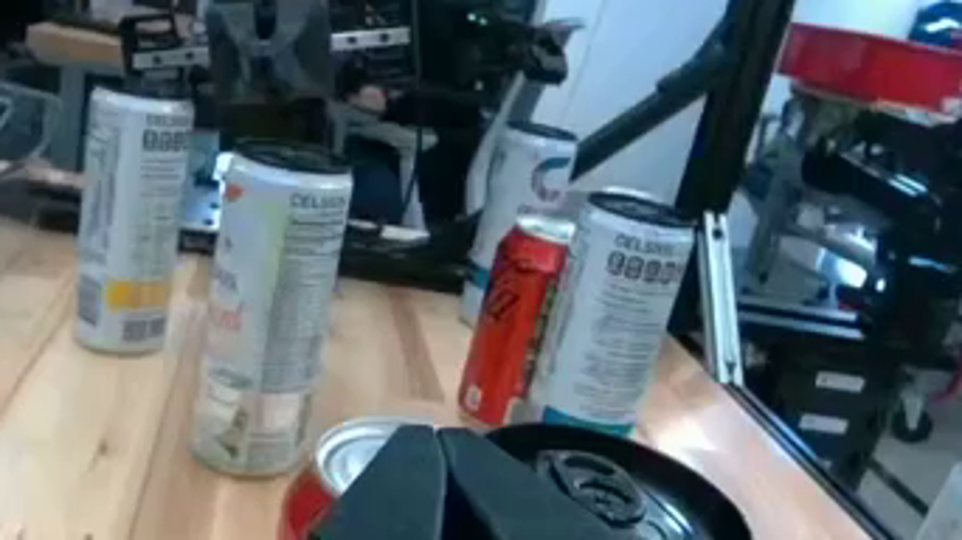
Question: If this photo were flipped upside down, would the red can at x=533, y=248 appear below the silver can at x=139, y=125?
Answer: No.

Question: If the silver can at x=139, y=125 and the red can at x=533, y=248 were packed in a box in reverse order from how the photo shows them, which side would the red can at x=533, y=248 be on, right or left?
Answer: Left.

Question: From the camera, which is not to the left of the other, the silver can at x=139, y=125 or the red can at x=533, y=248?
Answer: The red can.

